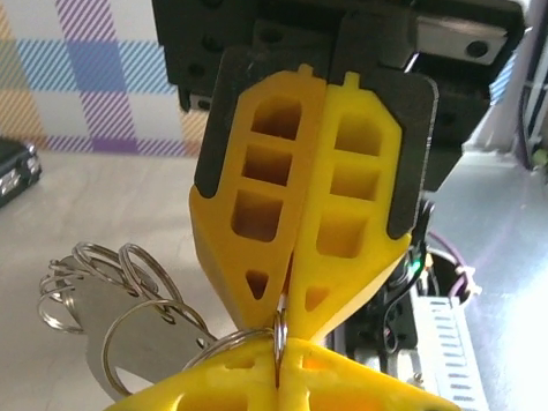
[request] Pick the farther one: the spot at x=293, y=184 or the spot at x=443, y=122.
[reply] the spot at x=443, y=122
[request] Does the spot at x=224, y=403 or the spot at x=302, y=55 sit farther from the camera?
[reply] the spot at x=302, y=55
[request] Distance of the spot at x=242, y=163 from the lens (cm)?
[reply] approx. 10.1 cm
